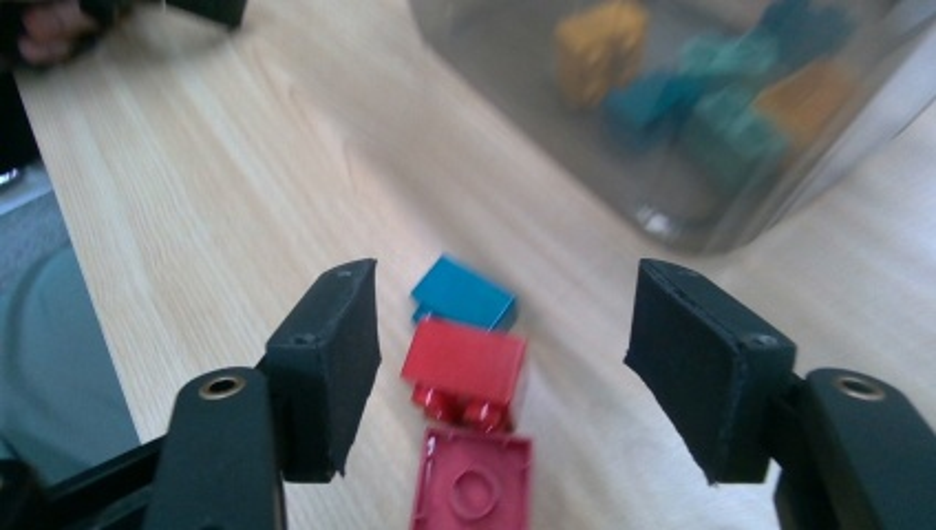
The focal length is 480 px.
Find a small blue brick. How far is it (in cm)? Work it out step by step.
Pixel: (464, 294)
Endpoints: (414, 288), (513, 294)
Span in the image = √((513 − 414)² + (294 − 288)²) = 99 px
True span ≈ 3.4 cm
Depth = focal length × true span / span in the image = 480 × 3.4 / 99 = 16.5 cm
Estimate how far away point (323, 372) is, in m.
0.071
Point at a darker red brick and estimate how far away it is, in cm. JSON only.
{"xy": [475, 489], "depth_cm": 13.4}
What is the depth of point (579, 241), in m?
0.181
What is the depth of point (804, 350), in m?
0.150
